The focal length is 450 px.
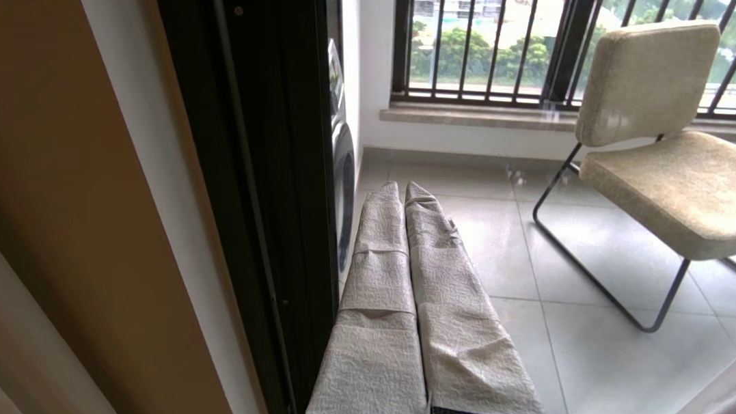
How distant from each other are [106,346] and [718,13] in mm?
2298

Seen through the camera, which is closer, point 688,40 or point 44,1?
point 44,1

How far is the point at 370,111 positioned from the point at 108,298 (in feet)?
5.659

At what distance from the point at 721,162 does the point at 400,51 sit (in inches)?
50.23

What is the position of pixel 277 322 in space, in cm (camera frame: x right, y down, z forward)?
(-12.7, 16.1, 61.4)

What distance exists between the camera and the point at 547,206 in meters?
1.940

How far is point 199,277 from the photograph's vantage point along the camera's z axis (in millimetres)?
450

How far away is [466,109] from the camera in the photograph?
207.8cm

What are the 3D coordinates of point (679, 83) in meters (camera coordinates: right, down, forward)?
(1.083, -0.429, 1.579)

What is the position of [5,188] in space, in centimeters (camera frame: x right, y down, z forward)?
(-29.8, -1.5, 36.3)

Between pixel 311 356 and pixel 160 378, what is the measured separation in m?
0.243

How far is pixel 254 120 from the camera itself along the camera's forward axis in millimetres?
453

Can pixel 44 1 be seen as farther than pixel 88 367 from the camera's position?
No

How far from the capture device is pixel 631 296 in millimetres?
1562

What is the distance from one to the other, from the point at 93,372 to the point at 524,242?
1.588 metres

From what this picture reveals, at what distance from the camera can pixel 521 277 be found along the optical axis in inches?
64.64

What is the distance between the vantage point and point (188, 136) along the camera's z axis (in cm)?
40.6

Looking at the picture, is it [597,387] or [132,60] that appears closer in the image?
[132,60]

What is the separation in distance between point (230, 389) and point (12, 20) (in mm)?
443

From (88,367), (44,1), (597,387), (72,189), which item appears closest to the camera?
(44,1)

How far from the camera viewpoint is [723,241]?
1.215 m

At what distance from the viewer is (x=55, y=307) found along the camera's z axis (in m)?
0.448

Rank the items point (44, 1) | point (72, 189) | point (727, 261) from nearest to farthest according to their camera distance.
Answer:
point (44, 1) < point (72, 189) < point (727, 261)
